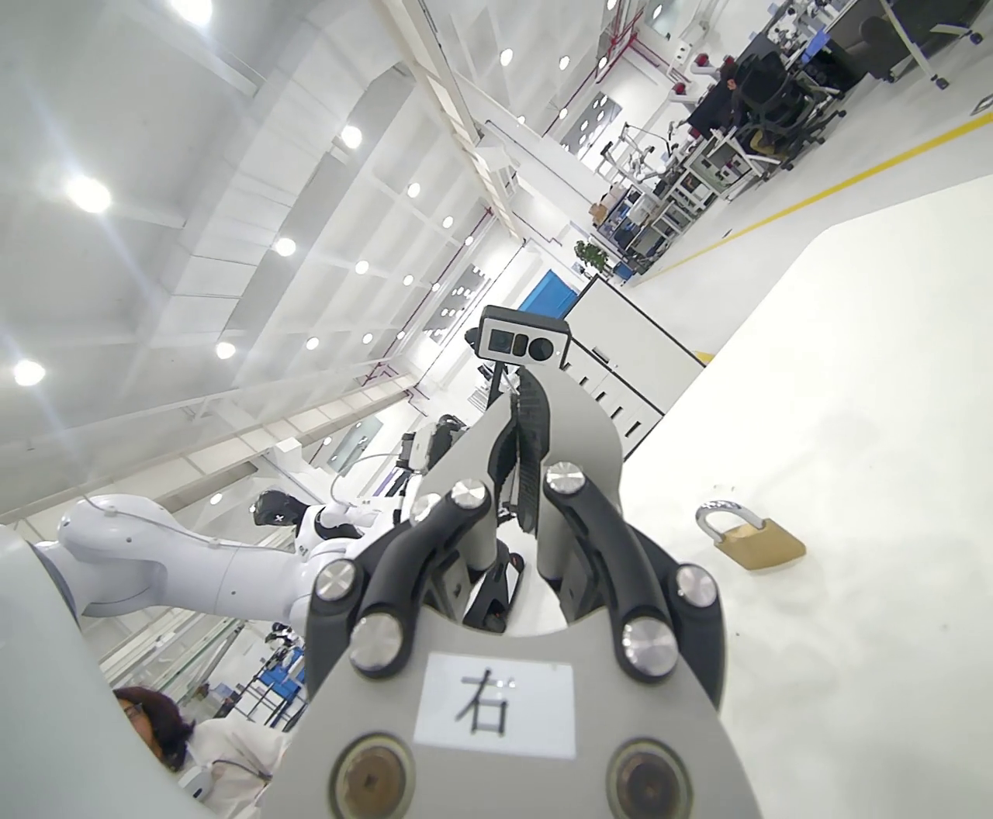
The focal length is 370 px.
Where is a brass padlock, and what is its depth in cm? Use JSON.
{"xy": [756, 544], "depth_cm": 23.5}
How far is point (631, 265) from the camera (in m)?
5.259
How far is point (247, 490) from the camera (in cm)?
452.8
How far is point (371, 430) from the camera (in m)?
5.945
